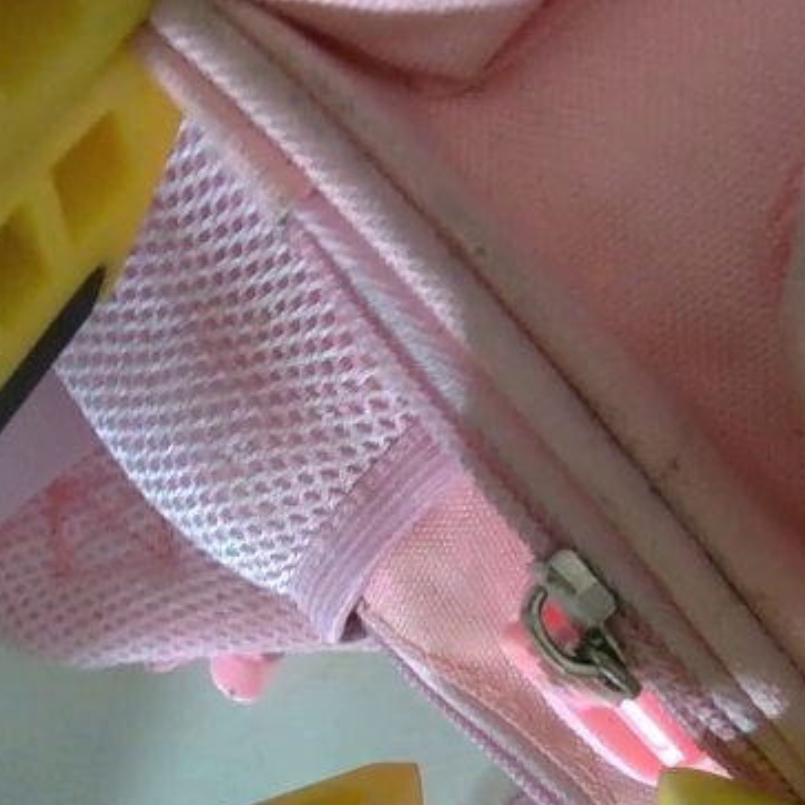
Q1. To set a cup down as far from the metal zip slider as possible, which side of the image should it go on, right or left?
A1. Left

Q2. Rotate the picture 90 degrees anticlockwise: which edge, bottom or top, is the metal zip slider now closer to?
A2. Top

